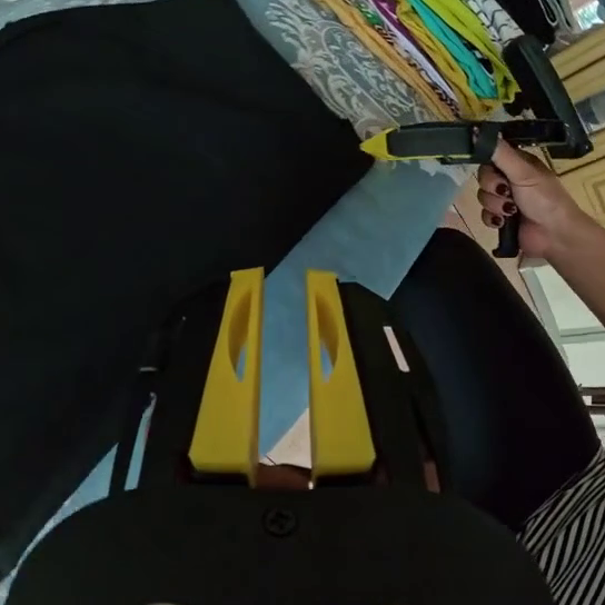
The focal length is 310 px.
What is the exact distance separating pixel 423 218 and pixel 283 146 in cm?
27.5

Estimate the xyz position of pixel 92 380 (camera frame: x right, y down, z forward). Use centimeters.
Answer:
(-21.5, 8.5, 27.3)

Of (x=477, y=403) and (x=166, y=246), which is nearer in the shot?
(x=166, y=246)

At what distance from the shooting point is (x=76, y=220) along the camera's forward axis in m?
0.278

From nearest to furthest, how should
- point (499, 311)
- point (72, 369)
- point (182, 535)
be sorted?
1. point (182, 535)
2. point (72, 369)
3. point (499, 311)

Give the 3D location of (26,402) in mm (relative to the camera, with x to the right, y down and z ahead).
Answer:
(-285, 110, 236)

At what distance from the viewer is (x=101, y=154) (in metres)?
0.291

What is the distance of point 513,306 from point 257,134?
48.4cm

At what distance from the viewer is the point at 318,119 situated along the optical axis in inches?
16.91

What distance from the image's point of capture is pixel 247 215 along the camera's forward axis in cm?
36.6

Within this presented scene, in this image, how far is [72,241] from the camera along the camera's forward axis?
275mm

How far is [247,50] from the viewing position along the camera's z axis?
38.4 cm

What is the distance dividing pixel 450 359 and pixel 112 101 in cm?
59.6

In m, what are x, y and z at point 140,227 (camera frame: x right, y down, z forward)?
(-0.179, -0.082, 0.310)

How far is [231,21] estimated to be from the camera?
0.368m

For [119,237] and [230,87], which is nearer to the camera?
[119,237]

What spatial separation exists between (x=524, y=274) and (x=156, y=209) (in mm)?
2828

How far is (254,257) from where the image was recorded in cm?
36.2

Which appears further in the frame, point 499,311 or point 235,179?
point 499,311

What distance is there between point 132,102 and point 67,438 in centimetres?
40.6

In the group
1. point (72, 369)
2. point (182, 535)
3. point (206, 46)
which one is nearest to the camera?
point (182, 535)

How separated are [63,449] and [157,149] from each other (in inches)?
14.20

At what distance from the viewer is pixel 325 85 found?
0.460 m
